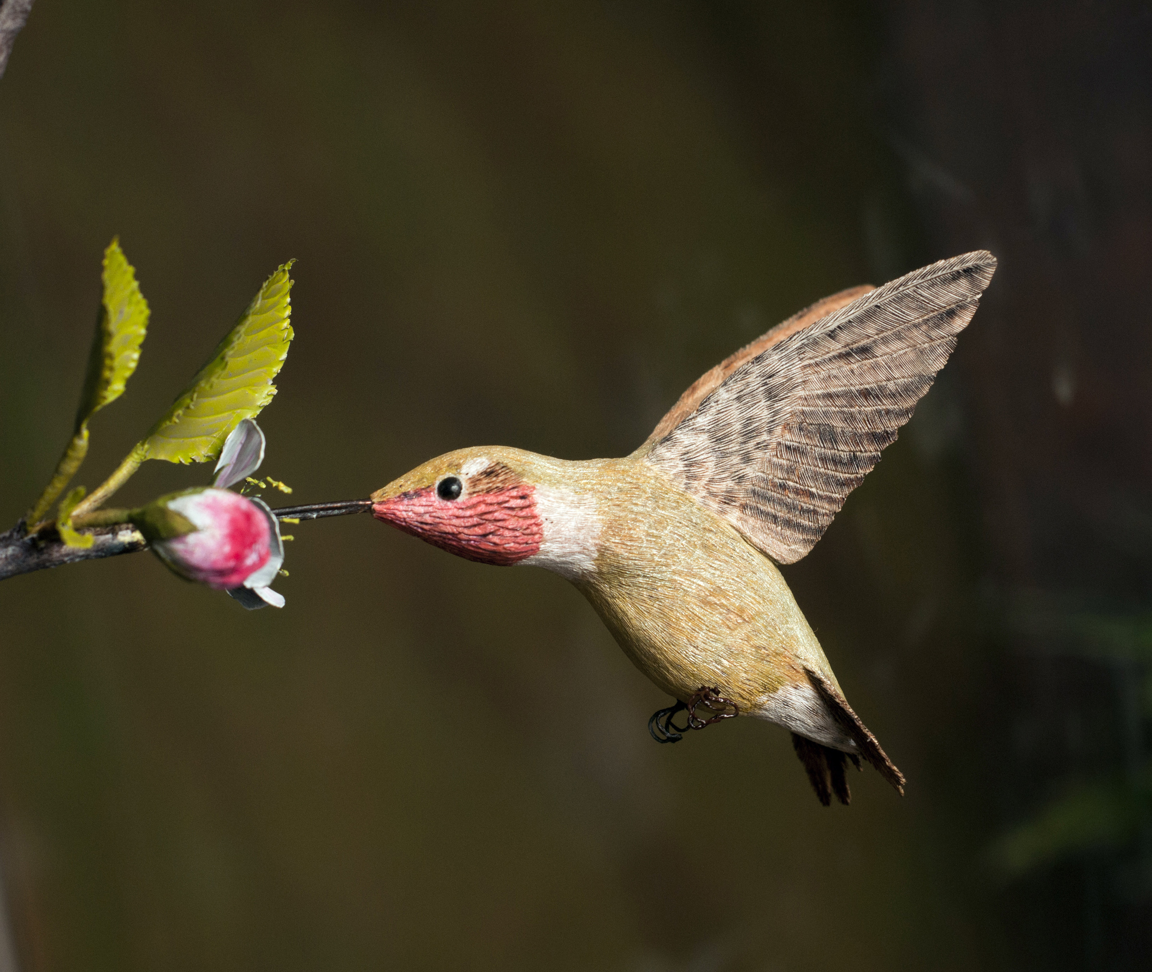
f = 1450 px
Question: Taking the green leaf located at [102, 365] as the closer one, how much farther is the point at [731, 417]?
A. 2.5 centimeters B. 5.1 centimeters
Answer: B

Question: Let me check the distance from the point at [672, 486] to the green leaf located at [102, 365].
A. 14.9 centimeters B. 41.6 centimeters C. 8.9 centimeters D. 24.9 centimeters
Answer: C

Question: What's the distance from my viewpoint to the hummingbird located at [723, 513]?
A. 40.2 centimeters B. 7.3 centimeters C. 22.8 centimeters D. 12.9 centimeters
Answer: C

Question: From where this photo was taken, how far away is the point at [672, 486]?
A. 22.5 centimeters B. 13.3 centimeters C. 7.8 centimeters D. 38.2 centimeters
Answer: A

Question: How far is the hummingbird located at [723, 513] to the point at [731, 417]?
A. 1.5 centimeters B. 3.1 centimeters
Answer: A

Question: the depth at the point at [751, 668]?
A. 22.2 centimeters B. 13.7 centimeters
Answer: A

Question: Let me know the depth of the point at [803, 526].
A. 36.7 centimeters B. 23.0 centimeters
Answer: B

